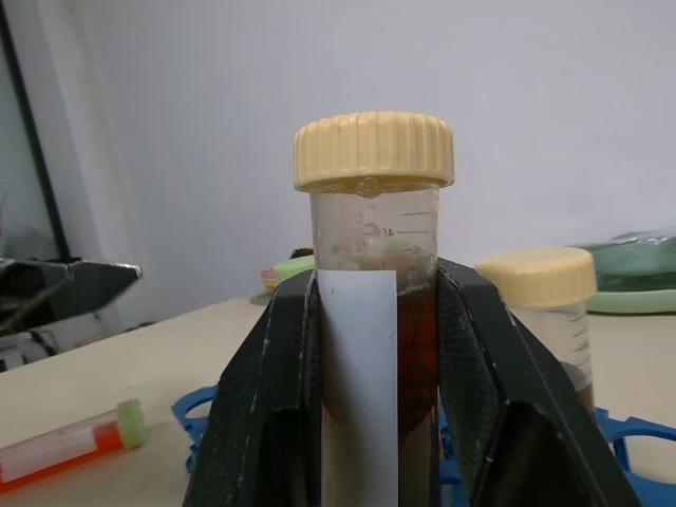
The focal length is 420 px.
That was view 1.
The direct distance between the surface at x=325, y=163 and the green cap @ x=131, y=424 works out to 305 mm.
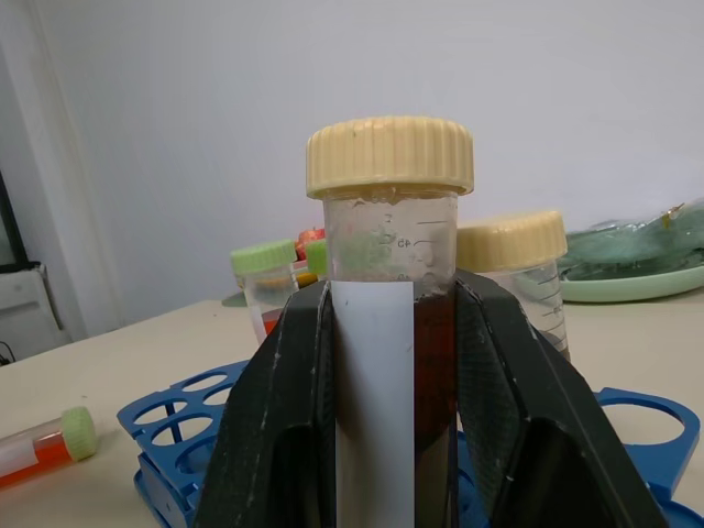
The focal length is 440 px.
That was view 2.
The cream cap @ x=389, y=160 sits 71 mm from the camera.
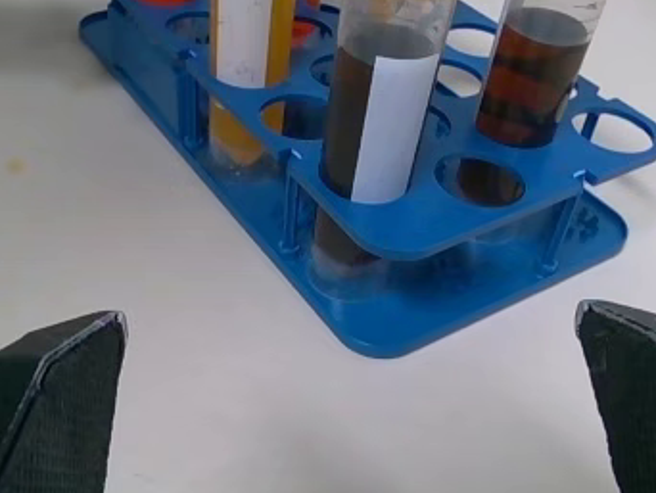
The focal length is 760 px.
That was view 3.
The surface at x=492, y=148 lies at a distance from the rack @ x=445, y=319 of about 57 mm.
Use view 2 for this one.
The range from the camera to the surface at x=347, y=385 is 79 mm.
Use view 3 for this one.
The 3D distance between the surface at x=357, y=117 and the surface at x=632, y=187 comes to 153 mm.
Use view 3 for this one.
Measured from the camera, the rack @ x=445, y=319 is 246 mm away.
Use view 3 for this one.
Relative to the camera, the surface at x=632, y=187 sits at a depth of 315 mm.
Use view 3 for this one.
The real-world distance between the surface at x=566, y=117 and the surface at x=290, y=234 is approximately 103 mm.
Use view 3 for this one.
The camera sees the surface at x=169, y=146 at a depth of 309 mm.
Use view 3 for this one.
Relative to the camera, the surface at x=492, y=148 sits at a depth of 251 mm.
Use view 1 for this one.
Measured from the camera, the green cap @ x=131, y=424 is 303 mm away.
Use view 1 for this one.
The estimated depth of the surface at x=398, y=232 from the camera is 76 mm.
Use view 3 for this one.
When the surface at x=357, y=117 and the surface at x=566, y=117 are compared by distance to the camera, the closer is the surface at x=357, y=117.
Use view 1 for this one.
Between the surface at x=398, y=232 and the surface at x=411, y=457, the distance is 43 mm.
